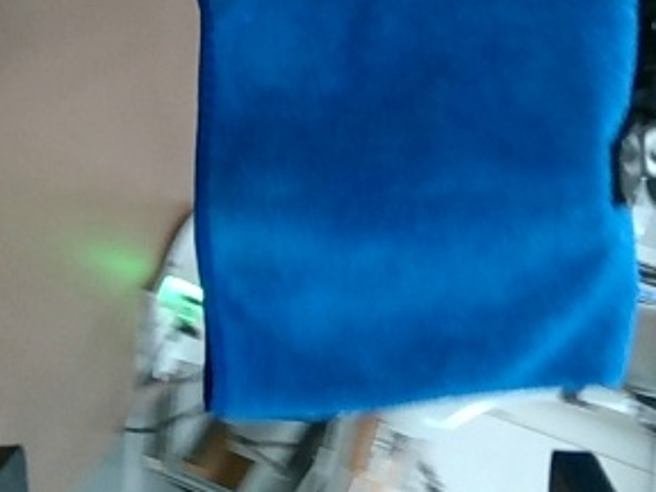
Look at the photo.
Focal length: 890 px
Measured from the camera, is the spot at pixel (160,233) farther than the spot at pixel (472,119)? Yes.
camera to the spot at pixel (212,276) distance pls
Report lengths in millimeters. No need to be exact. 271 millimeters.
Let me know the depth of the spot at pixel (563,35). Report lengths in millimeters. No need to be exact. 266 millimeters.
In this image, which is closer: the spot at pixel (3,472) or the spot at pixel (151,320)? The spot at pixel (3,472).
